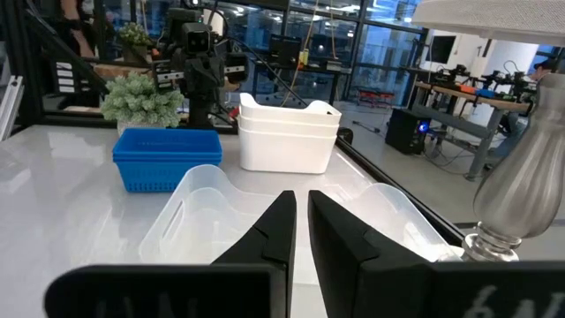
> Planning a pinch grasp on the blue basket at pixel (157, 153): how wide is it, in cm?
14.7 centimetres
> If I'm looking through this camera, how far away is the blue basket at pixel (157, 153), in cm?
41.2 centimetres
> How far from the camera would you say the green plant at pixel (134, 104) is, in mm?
526 millimetres
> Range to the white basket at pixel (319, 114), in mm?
531 millimetres
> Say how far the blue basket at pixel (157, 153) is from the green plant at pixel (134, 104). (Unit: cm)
17.2 centimetres
